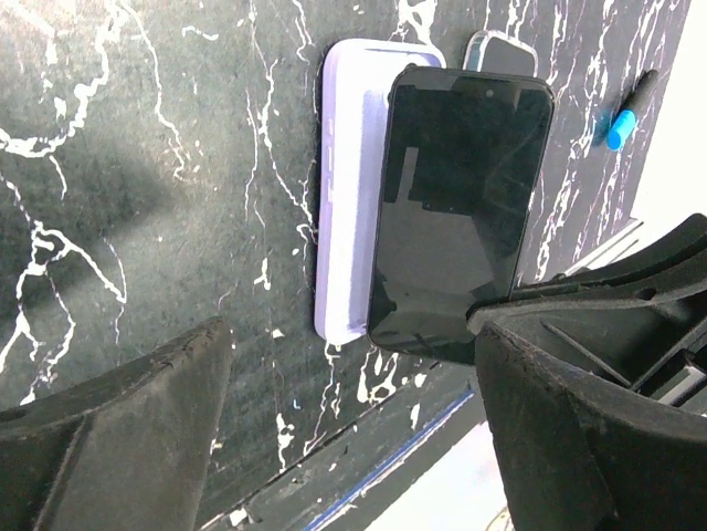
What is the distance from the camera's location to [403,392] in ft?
1.174

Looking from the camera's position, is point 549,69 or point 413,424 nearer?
point 549,69

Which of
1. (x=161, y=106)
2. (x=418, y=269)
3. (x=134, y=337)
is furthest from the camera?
(x=418, y=269)

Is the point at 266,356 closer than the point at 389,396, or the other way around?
the point at 266,356

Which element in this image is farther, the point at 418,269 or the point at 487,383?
the point at 418,269

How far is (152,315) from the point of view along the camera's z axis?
187 millimetres

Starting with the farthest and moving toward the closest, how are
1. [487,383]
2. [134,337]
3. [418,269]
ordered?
1. [418,269]
2. [134,337]
3. [487,383]

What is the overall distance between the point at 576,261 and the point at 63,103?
1.757 feet

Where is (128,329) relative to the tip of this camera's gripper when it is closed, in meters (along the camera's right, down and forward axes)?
(-0.085, 0.005, 0.033)

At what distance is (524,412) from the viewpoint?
0.344 ft

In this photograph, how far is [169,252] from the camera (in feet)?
0.602

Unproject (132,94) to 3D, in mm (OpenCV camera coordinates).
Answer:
(-72, -56, 156)

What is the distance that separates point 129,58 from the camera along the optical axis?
0.152 m

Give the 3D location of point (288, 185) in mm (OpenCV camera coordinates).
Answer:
(-29, -36, 214)

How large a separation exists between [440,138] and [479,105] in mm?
21

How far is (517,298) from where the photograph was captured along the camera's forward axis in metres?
0.238

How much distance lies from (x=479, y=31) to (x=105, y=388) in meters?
0.271

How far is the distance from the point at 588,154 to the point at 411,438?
0.318 metres

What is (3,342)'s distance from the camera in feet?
0.501

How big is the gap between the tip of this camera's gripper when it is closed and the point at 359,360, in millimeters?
156

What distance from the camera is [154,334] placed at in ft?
0.625

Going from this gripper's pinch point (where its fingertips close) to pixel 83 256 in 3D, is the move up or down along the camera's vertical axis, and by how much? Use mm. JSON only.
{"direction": "up", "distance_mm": 22}

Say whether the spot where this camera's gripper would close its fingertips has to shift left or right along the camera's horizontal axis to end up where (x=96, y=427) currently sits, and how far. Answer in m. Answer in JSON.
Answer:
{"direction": "left", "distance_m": 0.039}

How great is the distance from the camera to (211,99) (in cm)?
17.5

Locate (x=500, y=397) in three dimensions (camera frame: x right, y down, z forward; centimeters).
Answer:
(3.8, 3.4, 12.1)

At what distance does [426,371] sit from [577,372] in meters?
0.284

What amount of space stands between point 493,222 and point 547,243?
10.81 inches
